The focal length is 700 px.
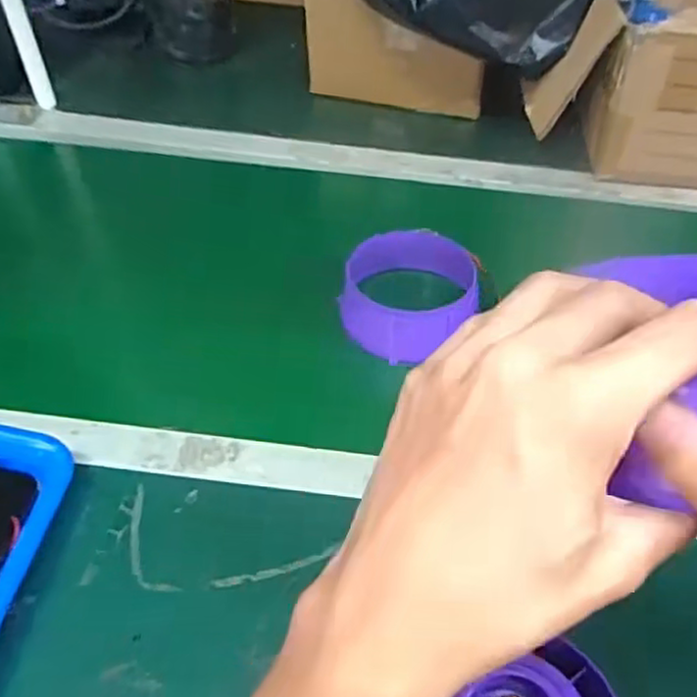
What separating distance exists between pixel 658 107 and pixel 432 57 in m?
0.287

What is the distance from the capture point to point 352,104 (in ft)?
3.025

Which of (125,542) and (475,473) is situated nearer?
(475,473)

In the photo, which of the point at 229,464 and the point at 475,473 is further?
the point at 229,464

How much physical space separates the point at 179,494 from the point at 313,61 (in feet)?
2.001

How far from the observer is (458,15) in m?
0.720

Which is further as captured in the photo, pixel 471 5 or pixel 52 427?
pixel 471 5

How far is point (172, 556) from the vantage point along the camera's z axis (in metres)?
0.464

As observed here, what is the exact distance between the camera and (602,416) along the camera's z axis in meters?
0.169

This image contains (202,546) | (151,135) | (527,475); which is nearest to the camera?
(527,475)

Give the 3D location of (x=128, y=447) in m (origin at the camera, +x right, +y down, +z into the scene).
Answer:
(-0.159, 0.075, 0.533)

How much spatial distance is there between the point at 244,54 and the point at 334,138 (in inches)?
6.28

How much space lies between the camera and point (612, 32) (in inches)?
27.54

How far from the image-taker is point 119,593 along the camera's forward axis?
0.445 m

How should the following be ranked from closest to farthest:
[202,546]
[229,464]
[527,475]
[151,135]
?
[527,475] < [202,546] < [229,464] < [151,135]

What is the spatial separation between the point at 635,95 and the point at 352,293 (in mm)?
372

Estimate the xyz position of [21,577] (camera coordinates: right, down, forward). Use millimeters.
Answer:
(-198, 142, 442)

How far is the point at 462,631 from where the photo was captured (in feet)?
0.570

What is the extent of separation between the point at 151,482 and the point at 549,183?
54.5cm

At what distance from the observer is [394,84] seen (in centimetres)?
90.0

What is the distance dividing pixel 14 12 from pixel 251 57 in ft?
0.873

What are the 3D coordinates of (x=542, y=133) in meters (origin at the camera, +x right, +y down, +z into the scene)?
(0.216, -0.233, 0.764)

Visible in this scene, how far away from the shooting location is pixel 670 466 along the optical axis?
0.621ft
